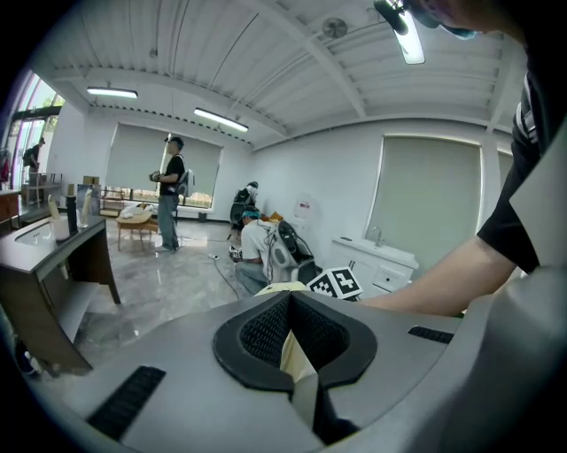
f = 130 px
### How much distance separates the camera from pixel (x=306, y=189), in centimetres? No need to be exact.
Around 260 centimetres

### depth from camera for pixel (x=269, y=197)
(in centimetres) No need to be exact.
Around 341 centimetres

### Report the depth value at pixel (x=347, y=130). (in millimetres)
Around 1987 millimetres

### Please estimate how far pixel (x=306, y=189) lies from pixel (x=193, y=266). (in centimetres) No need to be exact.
Around 233 centimetres

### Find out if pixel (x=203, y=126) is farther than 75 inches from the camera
Yes

